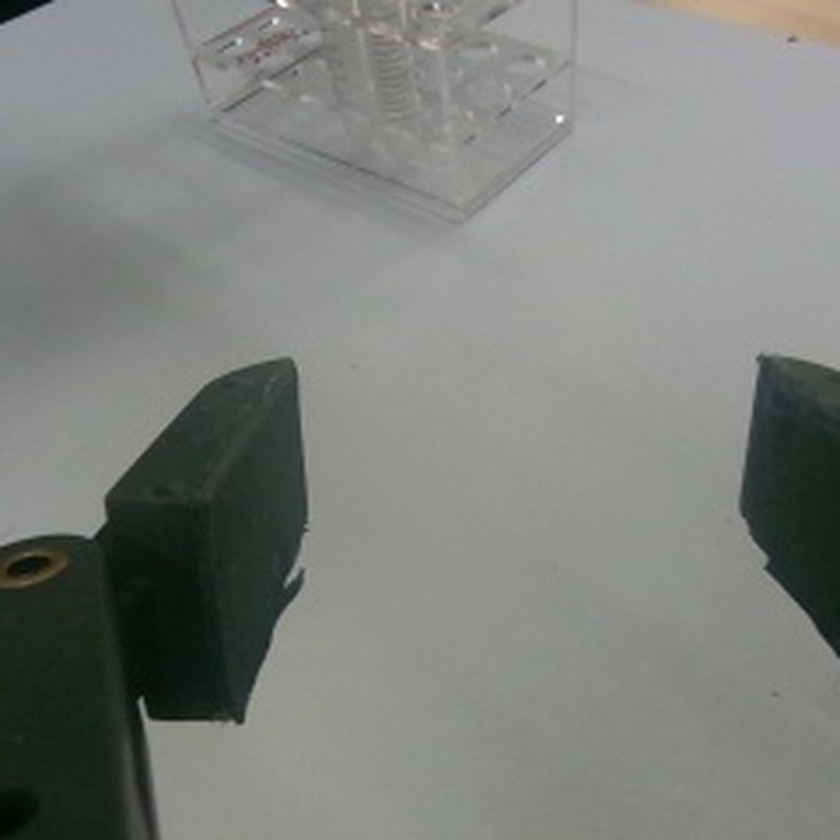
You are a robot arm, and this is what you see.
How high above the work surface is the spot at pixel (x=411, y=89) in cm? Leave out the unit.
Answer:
4.6
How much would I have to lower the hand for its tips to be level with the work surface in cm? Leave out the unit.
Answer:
9.1
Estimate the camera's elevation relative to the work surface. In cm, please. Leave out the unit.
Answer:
18.3
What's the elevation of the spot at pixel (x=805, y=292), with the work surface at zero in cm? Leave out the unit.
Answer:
0.0
